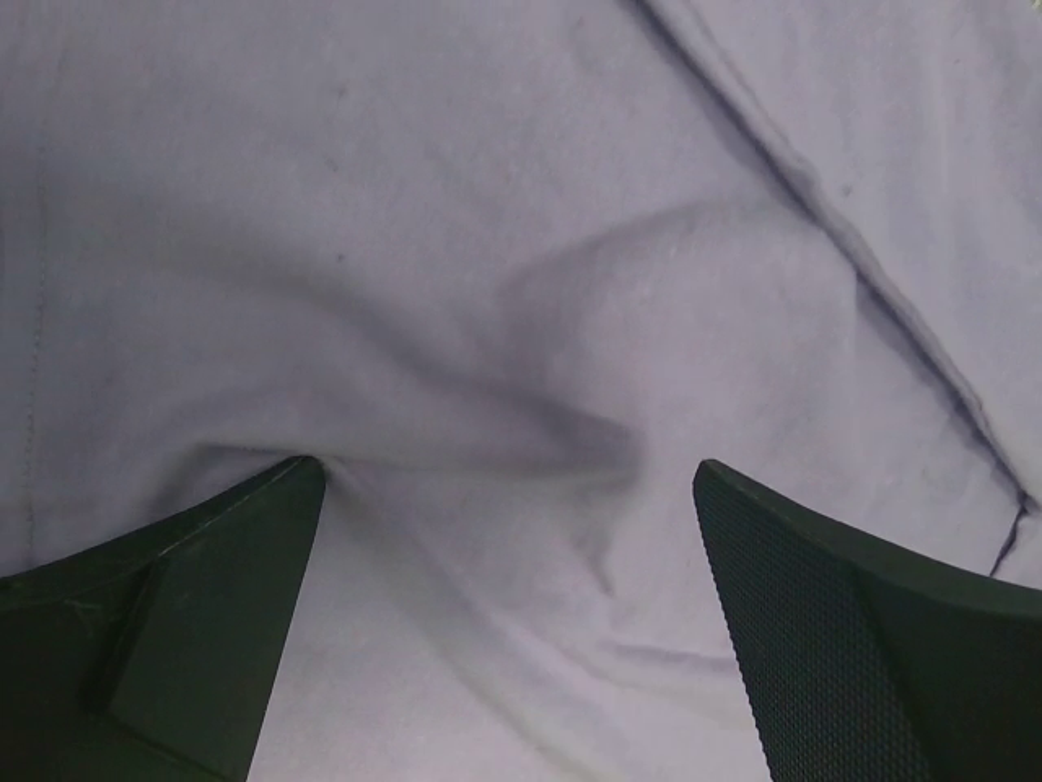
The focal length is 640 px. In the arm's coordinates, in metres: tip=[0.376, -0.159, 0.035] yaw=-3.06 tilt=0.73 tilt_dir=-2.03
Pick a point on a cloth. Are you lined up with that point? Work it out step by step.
Cloth: at (461, 251)
Going straight down, the gripper lands at: (469, 446)
Gap right in the picture ≈ -0.001 m
Gap up in the picture ≈ 0.049 m
Picture right, in the arm's axes = (cos(yaw), sin(yaw)) = (cos(-3.06), sin(-3.06)) = (-0.997, -0.082)
Picture up, in the arm's axes = (-sin(yaw), cos(yaw)) = (0.082, -0.997)
Move = gap right · picture right + gap up · picture up = -0.001 · (-0.997, -0.082) + 0.049 · (0.082, -0.997) = (0.005, -0.049) m
Target = tip + move = (0.376, -0.159) + (0.005, -0.049) = (0.381, -0.208) m
Distance to move = √(0.005² + (-0.049)²) = 0.049 m
Lined up (within 0.02 m)? 0.049 ≥ 0.02, so no
